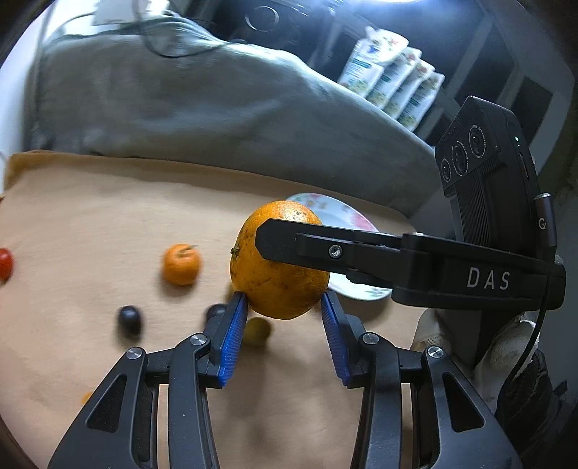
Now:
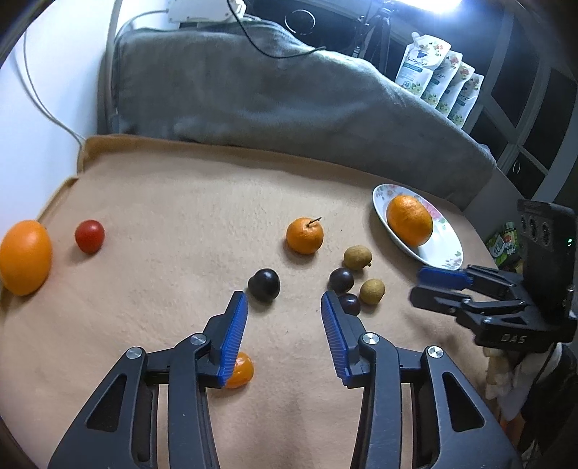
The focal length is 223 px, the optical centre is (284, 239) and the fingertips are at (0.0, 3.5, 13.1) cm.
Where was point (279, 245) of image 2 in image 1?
[156, 274]
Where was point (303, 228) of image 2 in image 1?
[174, 258]
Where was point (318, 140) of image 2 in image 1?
[223, 147]
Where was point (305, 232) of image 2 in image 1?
[175, 263]
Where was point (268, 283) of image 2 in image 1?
[128, 322]
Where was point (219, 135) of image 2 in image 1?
[120, 146]
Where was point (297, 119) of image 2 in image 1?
[197, 124]
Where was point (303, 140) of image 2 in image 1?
[206, 148]
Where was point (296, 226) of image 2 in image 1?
[168, 255]
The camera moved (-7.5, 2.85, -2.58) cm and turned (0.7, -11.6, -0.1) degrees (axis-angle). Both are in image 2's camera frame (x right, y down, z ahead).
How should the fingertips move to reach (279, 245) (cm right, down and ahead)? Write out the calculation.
Match in image 1: (156, 274)
Lens distortion: too large to triangulate
Depth by eye: about 22.8 cm
Right of the camera = (x - centre x) * depth / focal length = (279 - 284) * 22.8 / 223 = -0.5 cm
Down from the camera = (y - centre y) * depth / focal length = (245 - 239) * 22.8 / 223 = 0.6 cm
From the fingertips = (right, down, depth) - fingertips = (-0.5, 0.6, 22.8) - (0.0, 3.5, 13.1) = (-0.5, -2.9, 9.7) cm
Is that point where the fingertips would close? no
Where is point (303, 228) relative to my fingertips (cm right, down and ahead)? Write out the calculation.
Match in image 1: (174, 258)
Lens distortion: too large to triangulate
Depth by eye: about 21.3 cm
Right of the camera = (x - centre x) * depth / focal length = (303 - 284) * 21.3 / 223 = 1.8 cm
Down from the camera = (y - centre y) * depth / focal length = (228 - 239) * 21.3 / 223 = -1.1 cm
From the fingertips = (right, down, depth) - fingertips = (1.8, -1.1, 21.3) - (0.0, 3.5, 13.1) = (1.8, -4.6, 8.2) cm
Is that point where the fingertips would close? no
